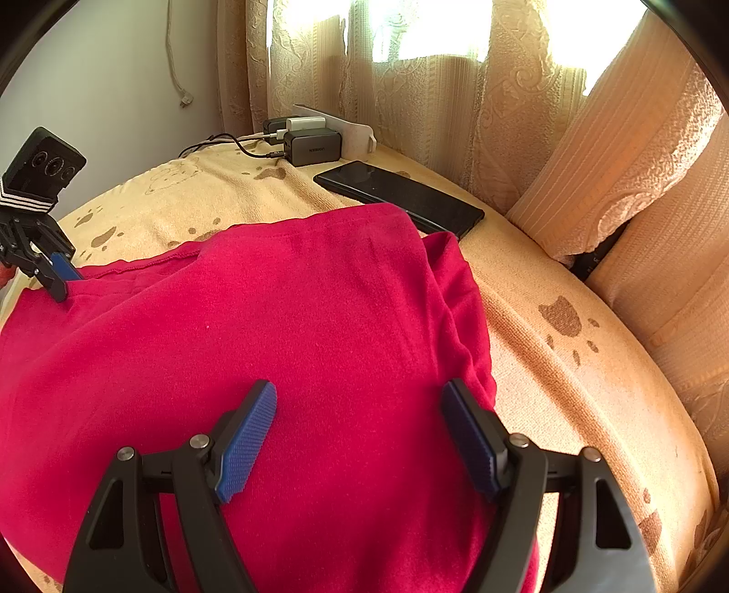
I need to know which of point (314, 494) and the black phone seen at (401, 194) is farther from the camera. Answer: black phone seen at (401, 194)
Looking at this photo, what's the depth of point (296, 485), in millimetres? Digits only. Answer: 90
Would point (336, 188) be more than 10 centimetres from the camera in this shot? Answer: yep
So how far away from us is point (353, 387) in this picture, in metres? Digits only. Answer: 0.121
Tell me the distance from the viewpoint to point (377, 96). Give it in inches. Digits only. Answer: 12.4
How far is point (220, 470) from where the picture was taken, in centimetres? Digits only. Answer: 6.5
